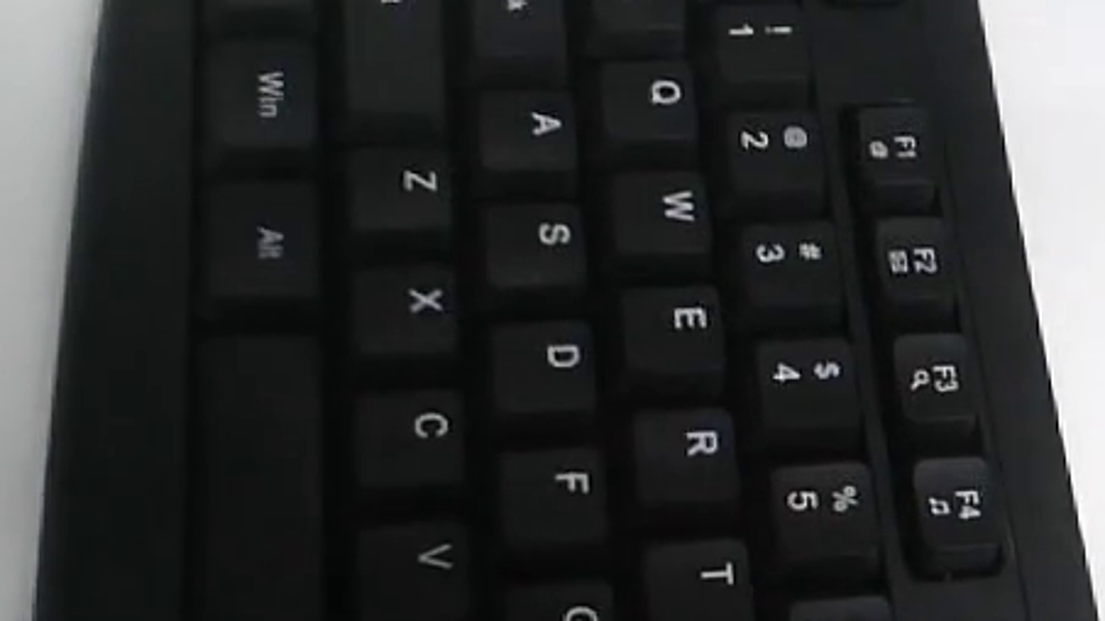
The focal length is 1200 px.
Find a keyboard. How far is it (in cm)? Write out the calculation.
Pixel: (548, 287)
Edge pixels: (47, 503), (1053, 412)
Apparent size = √((1053 − 47)² + (503 − 412)²) = 1010 px
Real size ≈ 14.3 cm
Distance = focal length × real size / apparent size = 1200 × 14.3 / 1010 = 17.0 cm
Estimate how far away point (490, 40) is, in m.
0.184
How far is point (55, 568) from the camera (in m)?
0.163
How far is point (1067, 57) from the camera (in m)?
0.224
